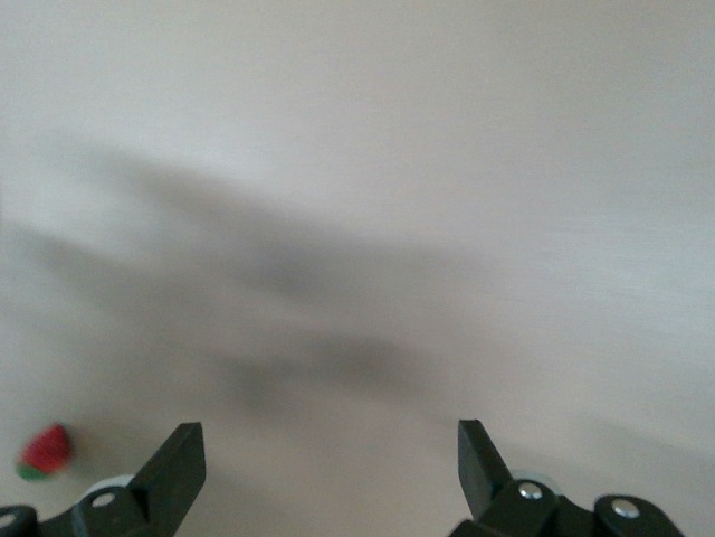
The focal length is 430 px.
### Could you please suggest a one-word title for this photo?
Gripper

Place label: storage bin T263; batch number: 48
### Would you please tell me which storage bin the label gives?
Bin T263

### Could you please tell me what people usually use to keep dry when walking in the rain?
An umbrella or raincoat

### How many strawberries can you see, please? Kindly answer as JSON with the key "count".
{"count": 1}

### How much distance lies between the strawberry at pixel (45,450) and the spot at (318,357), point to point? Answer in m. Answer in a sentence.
Going straight from the strawberry at pixel (45,450) to the spot at (318,357) covers 0.228 metres.

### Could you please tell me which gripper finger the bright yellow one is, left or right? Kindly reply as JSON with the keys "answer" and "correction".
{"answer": null, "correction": "Neither gripper finger is yellow; both are black."}

